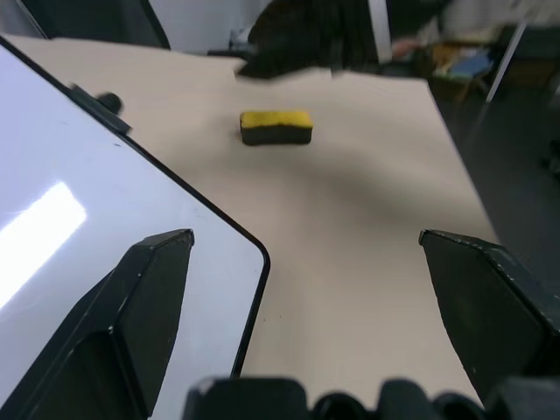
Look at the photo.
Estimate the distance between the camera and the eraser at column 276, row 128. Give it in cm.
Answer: Depth: 32.6 cm.
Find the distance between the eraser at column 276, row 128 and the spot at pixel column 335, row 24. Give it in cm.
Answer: Estimated: 11.6 cm.
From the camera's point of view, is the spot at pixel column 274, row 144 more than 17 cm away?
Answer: yes
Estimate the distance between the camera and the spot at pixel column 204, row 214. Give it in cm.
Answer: The depth is 20.7 cm.
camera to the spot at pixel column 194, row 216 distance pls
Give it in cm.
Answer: Around 20.1 cm.
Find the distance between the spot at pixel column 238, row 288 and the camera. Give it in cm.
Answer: Somewhere near 19.3 cm.
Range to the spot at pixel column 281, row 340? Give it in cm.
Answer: The spot at pixel column 281, row 340 sits about 17.9 cm away.
